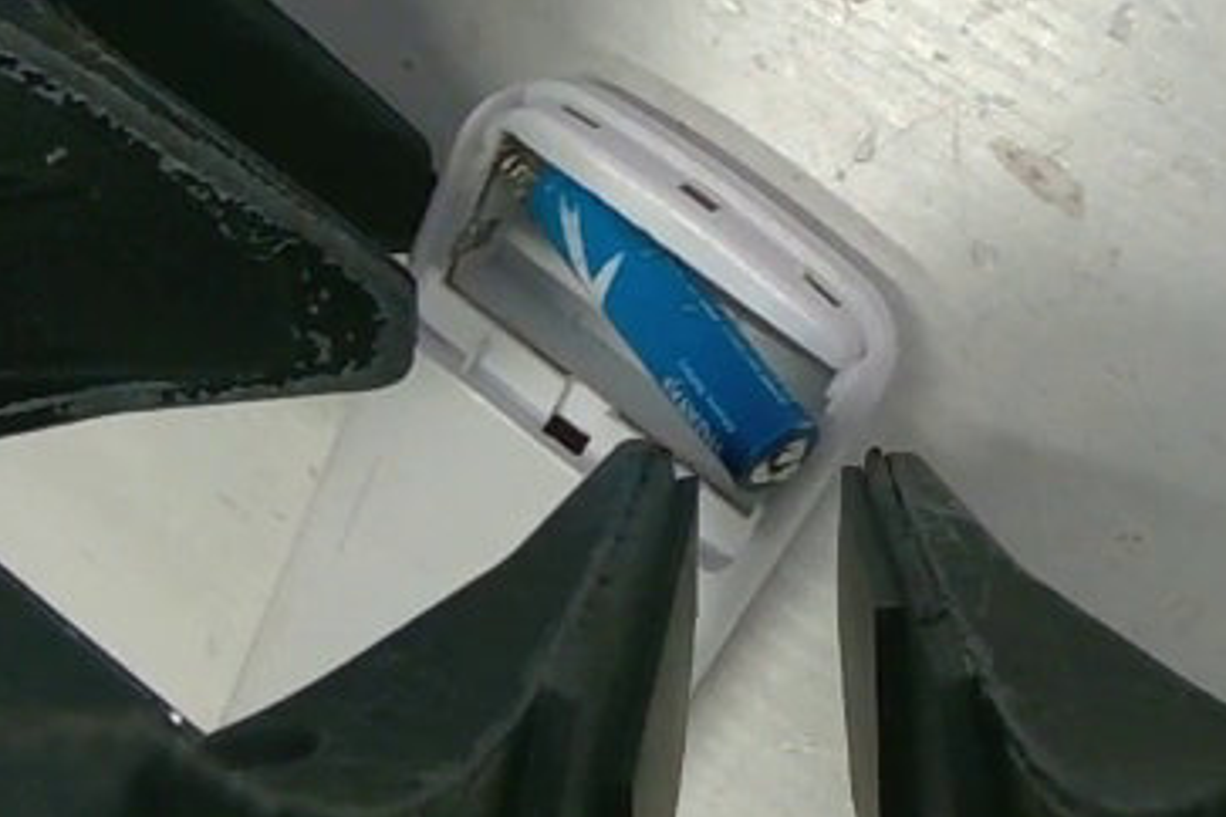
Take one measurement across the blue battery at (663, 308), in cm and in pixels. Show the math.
True size ~ 4.1 cm
Edges: (555, 170), (789, 471)
Apparent size = sqrt((789 - 555)**2 + (471 - 170)**2) = 381 px
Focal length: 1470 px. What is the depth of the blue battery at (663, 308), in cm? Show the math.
Distance = focal length * true size / apparent size = 1470 * 4.1 / 381 = 15.8 cm
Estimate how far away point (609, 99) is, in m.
0.163
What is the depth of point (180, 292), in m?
0.139
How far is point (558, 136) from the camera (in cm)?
15.7
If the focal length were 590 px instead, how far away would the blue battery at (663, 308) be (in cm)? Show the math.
Distance = focal length * true size / apparent size = 590 * 4.1 / 381 = 6.3 cm
